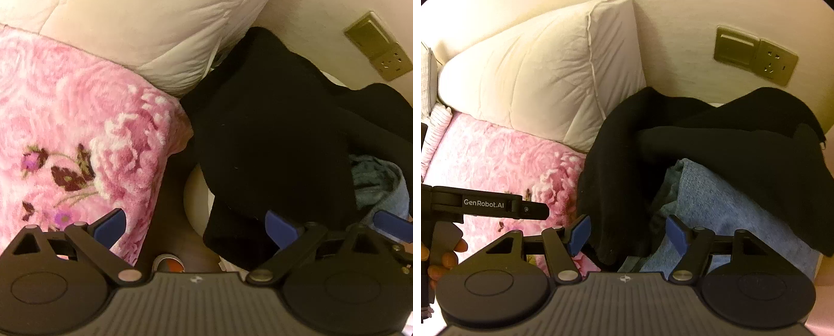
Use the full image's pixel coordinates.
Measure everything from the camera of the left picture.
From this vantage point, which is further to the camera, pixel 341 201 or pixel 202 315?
pixel 341 201

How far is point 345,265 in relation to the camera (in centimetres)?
5.9

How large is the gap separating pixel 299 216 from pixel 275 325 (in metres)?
0.165

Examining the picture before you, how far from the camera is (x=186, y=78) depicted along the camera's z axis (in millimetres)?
345

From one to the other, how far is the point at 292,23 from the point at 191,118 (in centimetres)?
28.2

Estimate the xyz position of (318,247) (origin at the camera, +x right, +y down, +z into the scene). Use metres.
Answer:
(0.046, 0.033, 0.080)

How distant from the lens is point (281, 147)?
0.211 m

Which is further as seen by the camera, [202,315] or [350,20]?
[350,20]

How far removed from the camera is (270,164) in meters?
0.215

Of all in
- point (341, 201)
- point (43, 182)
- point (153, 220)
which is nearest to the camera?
point (341, 201)

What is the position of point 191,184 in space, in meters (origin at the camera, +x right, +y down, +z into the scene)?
(-0.046, 0.051, 0.676)

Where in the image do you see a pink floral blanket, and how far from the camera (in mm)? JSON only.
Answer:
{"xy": [50, 121], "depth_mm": 250}

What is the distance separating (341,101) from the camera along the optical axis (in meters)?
0.268

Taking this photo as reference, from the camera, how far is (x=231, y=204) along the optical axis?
240mm

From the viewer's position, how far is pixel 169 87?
1.161 feet

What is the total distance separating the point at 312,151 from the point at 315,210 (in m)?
0.055

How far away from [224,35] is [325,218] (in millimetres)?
274

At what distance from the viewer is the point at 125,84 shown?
286mm
